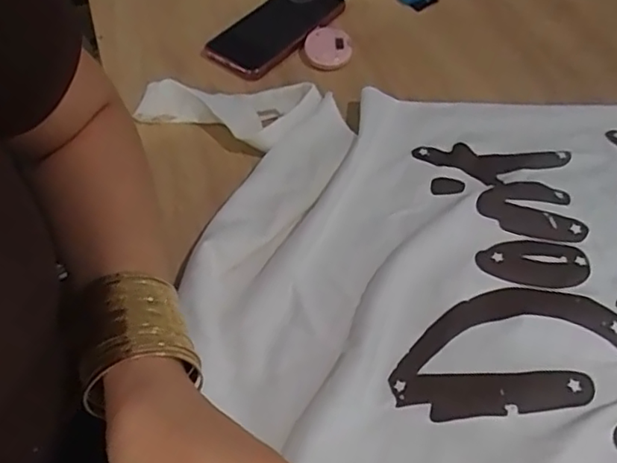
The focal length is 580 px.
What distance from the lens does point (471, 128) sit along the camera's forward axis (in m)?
0.553

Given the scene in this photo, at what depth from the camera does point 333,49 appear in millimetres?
615

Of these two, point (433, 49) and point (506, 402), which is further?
point (433, 49)

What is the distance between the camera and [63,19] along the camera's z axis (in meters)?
0.298

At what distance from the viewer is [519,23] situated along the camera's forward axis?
0.672 m

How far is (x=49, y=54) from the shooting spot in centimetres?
29.5

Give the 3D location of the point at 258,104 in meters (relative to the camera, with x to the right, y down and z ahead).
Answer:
(-0.050, -0.126, 0.578)

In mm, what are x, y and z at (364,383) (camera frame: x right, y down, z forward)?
(39, 106, 409)

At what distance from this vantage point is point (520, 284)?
0.456 metres

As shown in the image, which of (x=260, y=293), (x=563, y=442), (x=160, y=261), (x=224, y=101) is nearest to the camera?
(x=160, y=261)

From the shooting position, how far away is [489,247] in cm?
47.2

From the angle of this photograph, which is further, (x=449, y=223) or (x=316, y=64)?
(x=316, y=64)

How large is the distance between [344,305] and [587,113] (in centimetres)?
31.1

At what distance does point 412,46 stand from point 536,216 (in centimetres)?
24.8

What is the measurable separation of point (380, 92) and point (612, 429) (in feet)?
1.140

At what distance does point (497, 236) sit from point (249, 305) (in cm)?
21.0

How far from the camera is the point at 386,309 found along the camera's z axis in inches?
17.41

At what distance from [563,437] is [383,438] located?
11.6cm

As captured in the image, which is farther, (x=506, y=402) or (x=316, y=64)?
(x=316, y=64)

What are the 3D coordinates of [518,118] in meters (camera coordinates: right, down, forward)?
(0.202, -0.109, 0.559)

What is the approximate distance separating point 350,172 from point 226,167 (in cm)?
11.9

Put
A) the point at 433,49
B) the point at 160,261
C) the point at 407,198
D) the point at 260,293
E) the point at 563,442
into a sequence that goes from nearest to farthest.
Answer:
1. the point at 160,261
2. the point at 563,442
3. the point at 260,293
4. the point at 407,198
5. the point at 433,49

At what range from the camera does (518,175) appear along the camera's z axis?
0.512 metres
